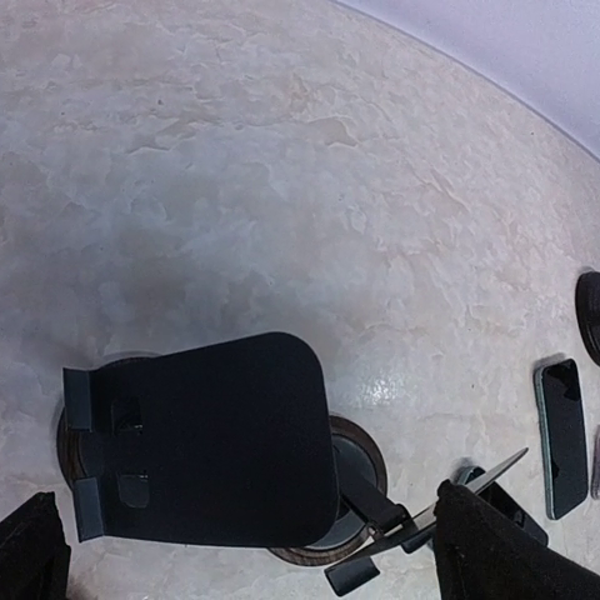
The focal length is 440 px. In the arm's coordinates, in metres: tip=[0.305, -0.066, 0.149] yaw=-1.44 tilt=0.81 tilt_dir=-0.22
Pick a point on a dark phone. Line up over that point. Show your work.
Dark phone: at (558, 388)
Going straight down, the gripper lands at: (203, 494)
Error right in the picture ≈ 0.348 m
Error up in the picture ≈ 0.033 m
Picture right, in the arm's axes = (cos(yaw), sin(yaw)) = (cos(-1.44), sin(-1.44)) = (0.130, -0.991)
Picture up, in the arm's axes = (-sin(yaw), cos(yaw)) = (0.991, 0.130)
Move = error right * picture right + error up * picture up = 0.348 * (0.130, -0.991) + 0.033 * (0.991, 0.130) = (0.078, -0.341) m
Target = tip + move = (0.305, -0.066) + (0.078, -0.341) = (0.383, -0.407) m
Distance to move = sqrt(0.078^2 + (-0.341)^2) = 0.350 m
Already lined up (within 0.02 m)? 0.350 >= 0.02, so no
